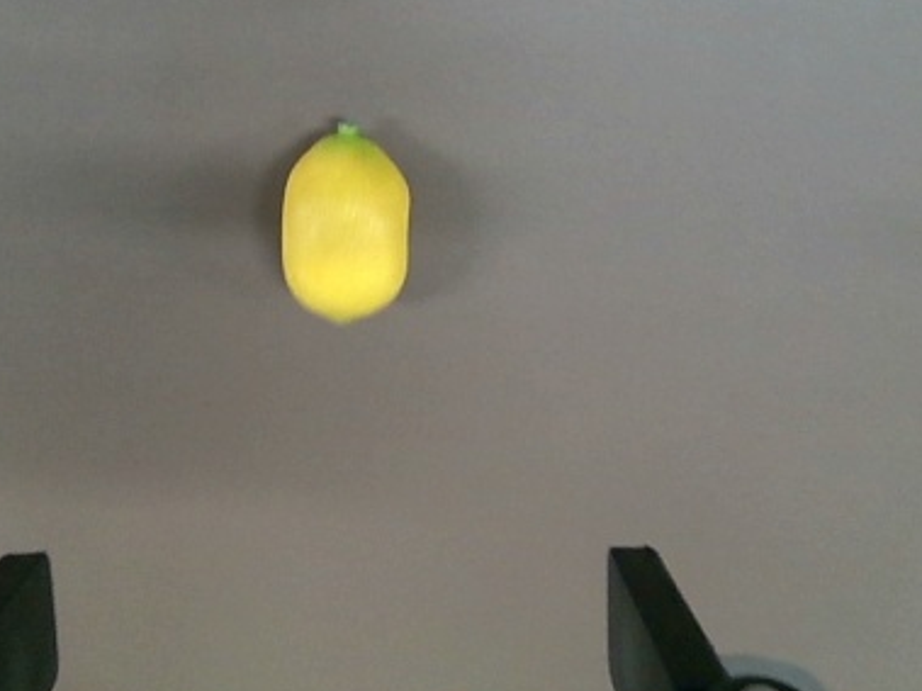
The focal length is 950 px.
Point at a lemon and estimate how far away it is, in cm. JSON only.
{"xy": [349, 193], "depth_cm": 41.1}
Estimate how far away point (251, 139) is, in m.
0.459
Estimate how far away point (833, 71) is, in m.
0.433
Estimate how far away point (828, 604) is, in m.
0.538
